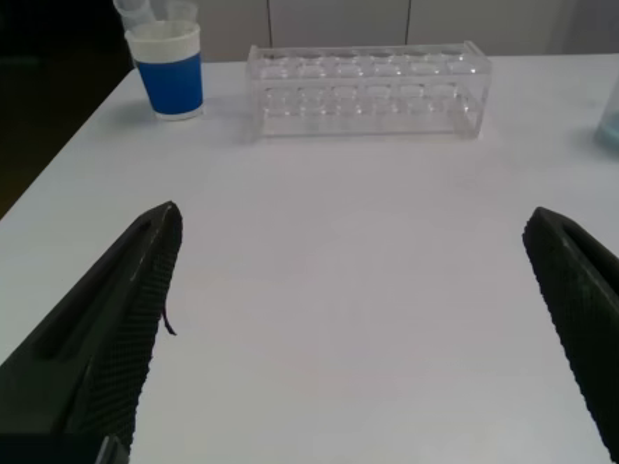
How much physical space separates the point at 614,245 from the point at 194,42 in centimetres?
42.9

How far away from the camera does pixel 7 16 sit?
307.3 centimetres

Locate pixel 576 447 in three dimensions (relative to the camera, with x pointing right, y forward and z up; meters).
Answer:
(0.134, 0.223, -0.108)

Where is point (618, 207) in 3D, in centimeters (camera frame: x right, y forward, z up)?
(25.7, 37.2, 2.0)

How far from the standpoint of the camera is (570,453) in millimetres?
221

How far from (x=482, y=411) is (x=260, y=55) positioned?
0.397m

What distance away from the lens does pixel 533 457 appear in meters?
0.220

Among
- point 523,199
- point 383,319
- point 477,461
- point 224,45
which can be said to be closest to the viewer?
point 477,461

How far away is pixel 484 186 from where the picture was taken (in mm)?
399

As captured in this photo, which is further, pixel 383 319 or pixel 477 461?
pixel 383 319

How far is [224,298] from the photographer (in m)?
0.304

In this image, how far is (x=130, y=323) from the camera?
8.8 centimetres

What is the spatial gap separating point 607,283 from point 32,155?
7.799ft

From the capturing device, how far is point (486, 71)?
0.433m

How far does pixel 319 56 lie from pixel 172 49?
0.151m

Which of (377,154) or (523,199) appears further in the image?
(377,154)

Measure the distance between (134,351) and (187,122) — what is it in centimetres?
46.2

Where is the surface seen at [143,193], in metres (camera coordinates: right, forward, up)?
(-0.148, 0.403, 0.034)

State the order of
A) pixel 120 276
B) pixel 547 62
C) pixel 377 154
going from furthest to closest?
pixel 547 62 → pixel 377 154 → pixel 120 276

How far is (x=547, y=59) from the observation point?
25.21 inches

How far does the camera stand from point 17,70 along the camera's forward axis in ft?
9.284

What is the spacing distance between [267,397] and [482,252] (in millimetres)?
189
